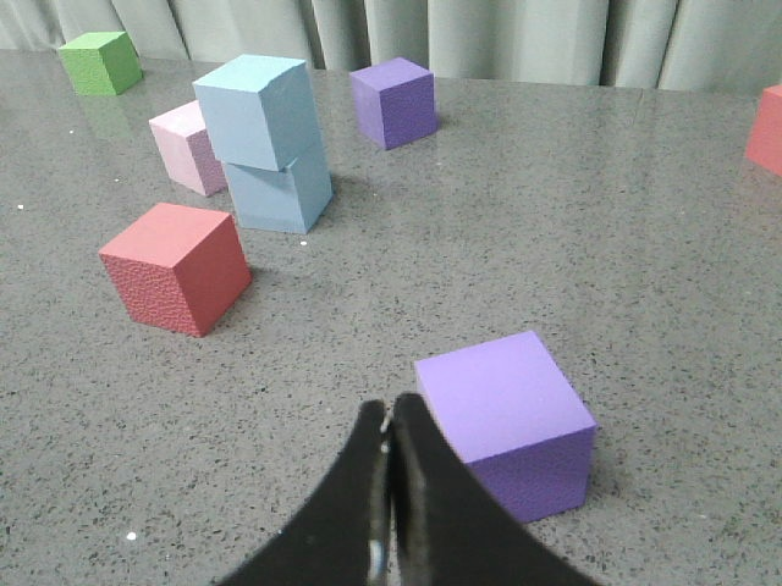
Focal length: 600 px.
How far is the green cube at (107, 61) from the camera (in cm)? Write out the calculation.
Actual span: about 8.5 cm
Endpoints: (69, 75), (135, 51)
Span in pixels = sqrt((135 - 69)^2 + (75 - 51)^2) = 70 px
Depth = focal length * actual span / span in pixels = 600 * 8.5 / 70 = 72.9 cm
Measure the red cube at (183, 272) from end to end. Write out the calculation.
Actual span: about 9.2 cm
Endpoints: (151, 209), (212, 327)
Span in pixels = sqrt((212 - 151)^2 + (327 - 209)^2) = 133 px
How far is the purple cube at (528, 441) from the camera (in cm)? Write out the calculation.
Actual span: about 8.7 cm
Endpoints: (466, 348), (572, 507)
Span in pixels = sqrt((572 - 466)^2 + (507 - 348)^2) = 191 px
Depth = focal length * actual span / span in pixels = 600 * 8.7 / 191 = 27.3 cm
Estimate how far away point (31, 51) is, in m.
0.956
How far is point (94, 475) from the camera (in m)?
0.326
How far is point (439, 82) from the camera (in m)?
0.702
